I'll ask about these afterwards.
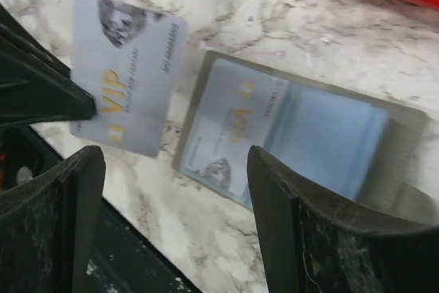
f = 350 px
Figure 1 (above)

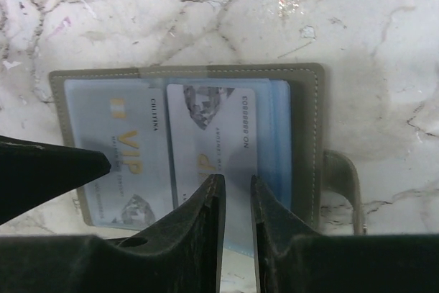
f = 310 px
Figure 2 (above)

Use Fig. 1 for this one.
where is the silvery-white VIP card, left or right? left
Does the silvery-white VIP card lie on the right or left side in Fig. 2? left
